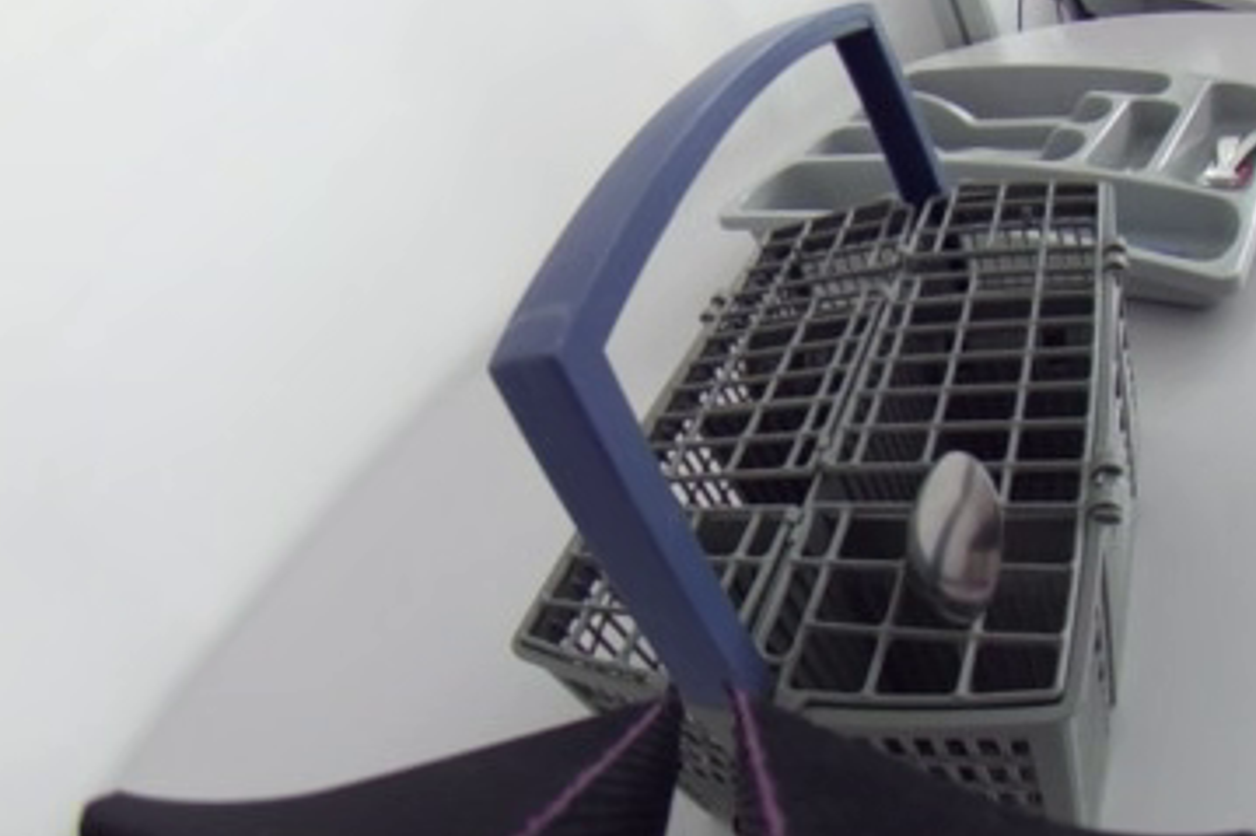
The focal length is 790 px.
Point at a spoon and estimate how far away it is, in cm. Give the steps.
Pixel: (956, 529)
Endpoints: (955, 452), (955, 617)
Size in the image = 617 - 452 = 165 px
Actual size ~ 3.4 cm
Depth = focal length * actual size / size in the image = 790 * 3.4 / 165 = 16.3 cm
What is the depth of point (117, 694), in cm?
49.2
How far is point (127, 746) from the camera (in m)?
0.50
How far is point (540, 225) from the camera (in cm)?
73.7
